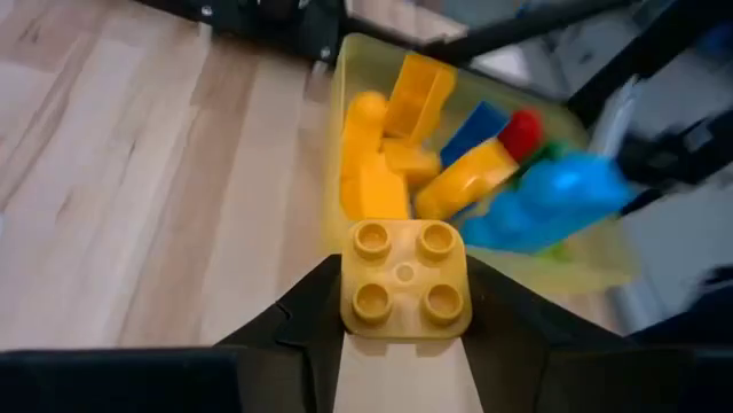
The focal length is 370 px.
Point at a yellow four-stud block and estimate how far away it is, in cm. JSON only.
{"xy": [406, 281], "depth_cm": 9.4}
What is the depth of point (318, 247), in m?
0.271
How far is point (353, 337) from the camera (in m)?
0.092
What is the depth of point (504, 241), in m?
0.250
